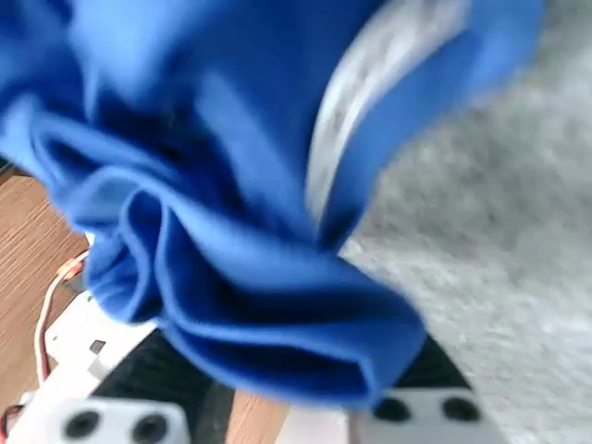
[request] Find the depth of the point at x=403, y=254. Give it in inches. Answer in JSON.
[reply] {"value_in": 5.3}
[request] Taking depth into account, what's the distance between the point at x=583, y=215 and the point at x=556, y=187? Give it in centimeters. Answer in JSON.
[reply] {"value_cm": 1.0}
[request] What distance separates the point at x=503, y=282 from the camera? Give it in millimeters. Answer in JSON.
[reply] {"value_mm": 124}
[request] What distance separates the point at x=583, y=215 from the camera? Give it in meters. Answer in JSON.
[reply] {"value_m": 0.095}
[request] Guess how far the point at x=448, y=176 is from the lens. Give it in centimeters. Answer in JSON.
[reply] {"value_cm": 10.4}
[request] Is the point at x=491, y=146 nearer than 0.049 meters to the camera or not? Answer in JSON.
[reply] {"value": false}
